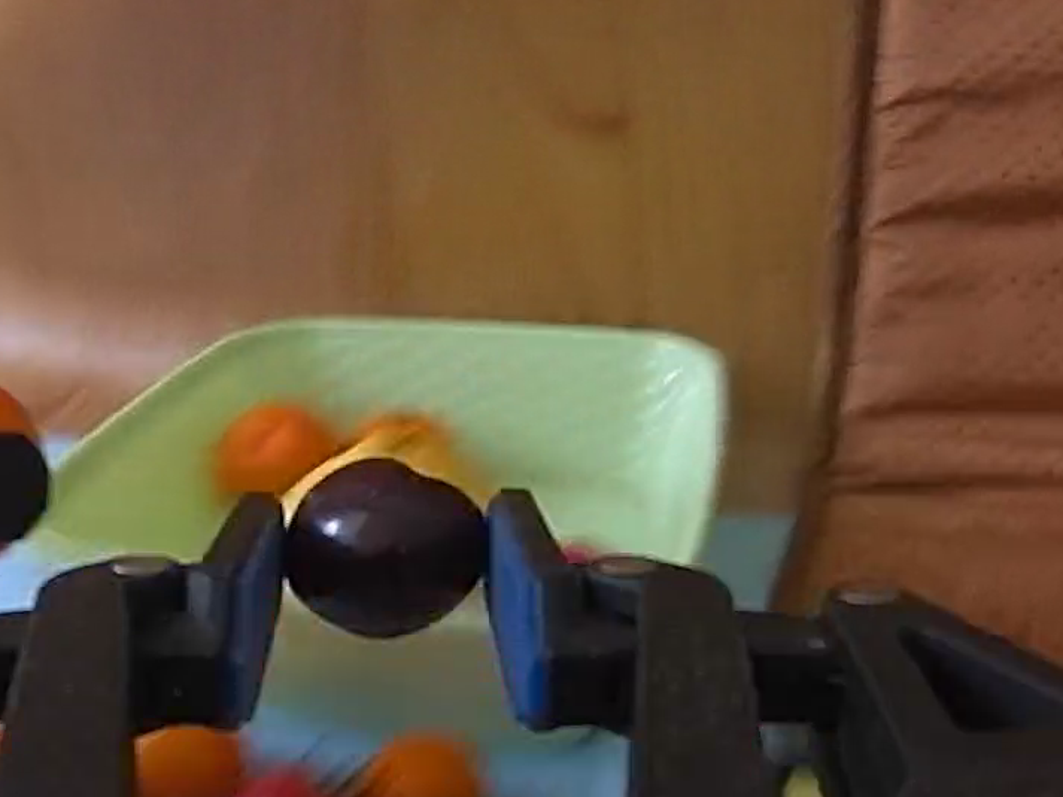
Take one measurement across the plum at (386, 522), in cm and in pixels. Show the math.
Actual span: about 2.3 cm
Opposite edges: (386, 459), (386, 638)
Apparent span = 638 - 459 = 179 px
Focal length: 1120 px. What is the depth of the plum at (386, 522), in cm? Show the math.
Depth = focal length * actual span / apparent span = 1120 * 2.3 / 179 = 14.4 cm
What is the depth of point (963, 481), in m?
0.309
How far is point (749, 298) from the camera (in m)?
0.358
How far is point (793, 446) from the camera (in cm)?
34.9
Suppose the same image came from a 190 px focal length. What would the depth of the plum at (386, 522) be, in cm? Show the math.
Depth = focal length * actual span / apparent span = 190 * 2.3 / 179 = 2.4 cm
